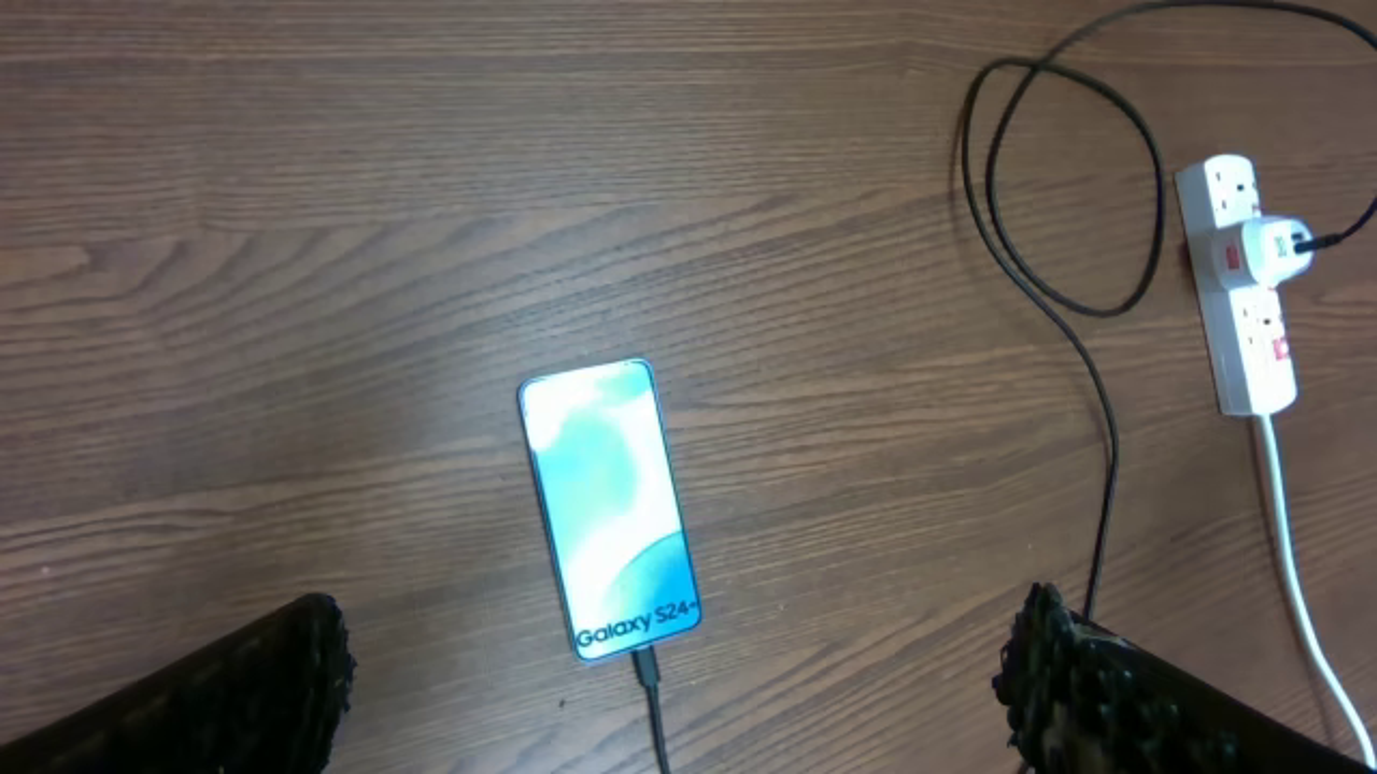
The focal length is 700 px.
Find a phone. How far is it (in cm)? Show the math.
Pixel: (590, 407)
Endpoints: (582, 370), (641, 645)
Size in the image = sqrt((641 - 582)**2 + (645 - 370)**2) = 281 px
True size ~ 15.7 cm
Distance = focal length * true size / size in the image = 700 * 15.7 / 281 = 39.1 cm
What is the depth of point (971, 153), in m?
0.497
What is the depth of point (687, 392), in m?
0.417
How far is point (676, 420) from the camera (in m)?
0.414
